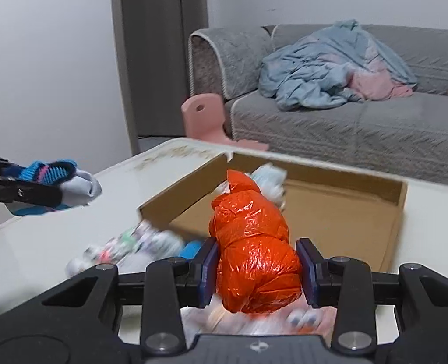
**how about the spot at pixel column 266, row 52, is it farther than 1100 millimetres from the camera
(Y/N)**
Y

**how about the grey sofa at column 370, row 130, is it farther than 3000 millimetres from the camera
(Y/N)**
N

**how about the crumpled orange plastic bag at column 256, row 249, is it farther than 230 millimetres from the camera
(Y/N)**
N

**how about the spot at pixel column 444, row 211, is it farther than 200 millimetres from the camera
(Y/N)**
Y

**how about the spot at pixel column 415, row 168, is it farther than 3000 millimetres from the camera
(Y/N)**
N

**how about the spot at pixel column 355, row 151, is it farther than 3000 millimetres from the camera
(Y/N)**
N

